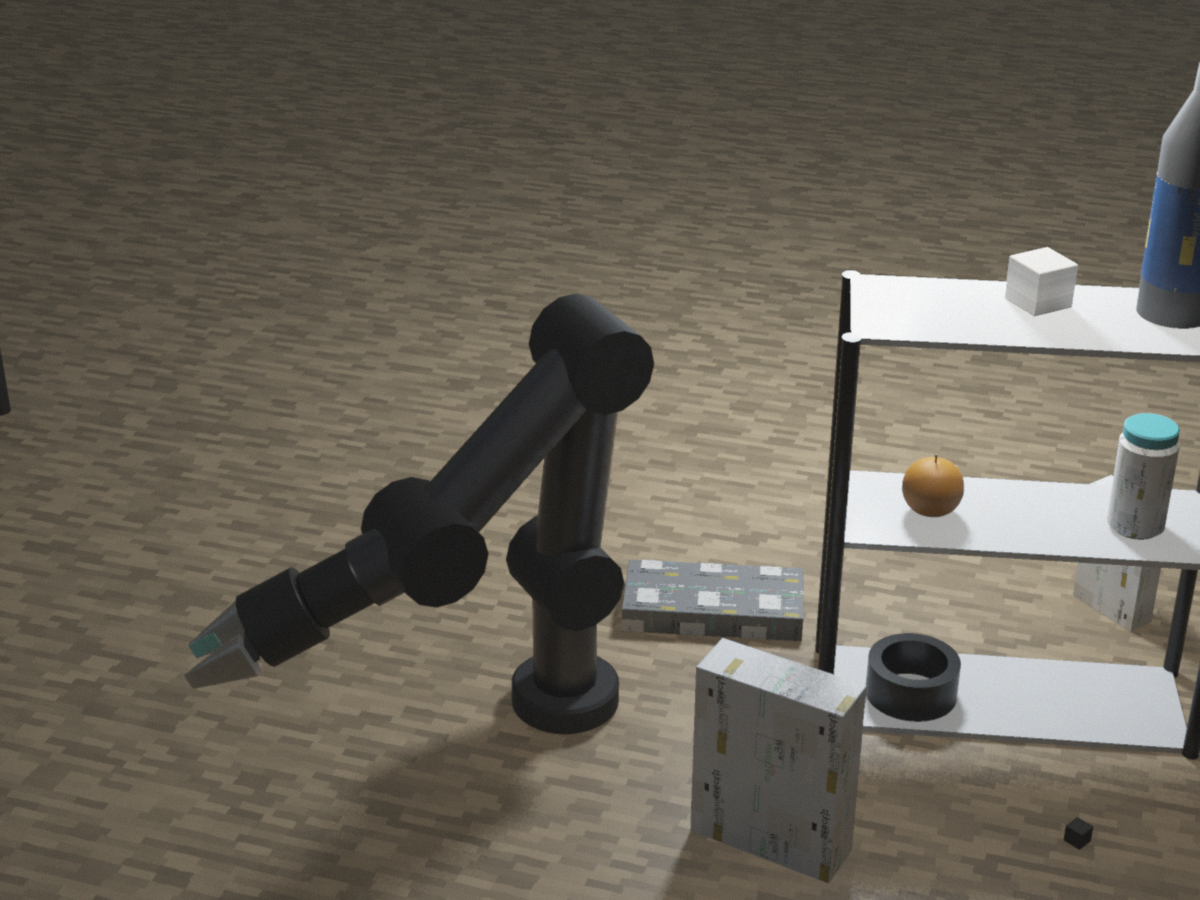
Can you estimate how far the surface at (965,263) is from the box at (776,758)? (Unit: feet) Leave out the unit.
5.2

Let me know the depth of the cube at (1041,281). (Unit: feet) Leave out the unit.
6.4

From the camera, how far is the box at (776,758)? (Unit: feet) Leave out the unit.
6.3

